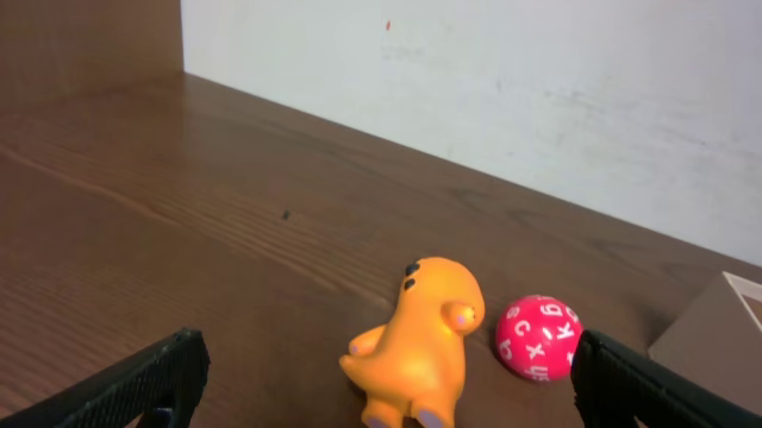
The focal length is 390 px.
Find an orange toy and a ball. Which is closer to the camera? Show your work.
Orange toy: pixel (406, 362), depth ≈ 22.2 cm
Ball: pixel (541, 328), depth ≈ 28.2 cm
Compare the depths: 22.2 < 28.2
Closer to the camera: orange toy
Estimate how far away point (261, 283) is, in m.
0.33
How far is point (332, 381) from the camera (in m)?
0.27
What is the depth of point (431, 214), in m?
0.48
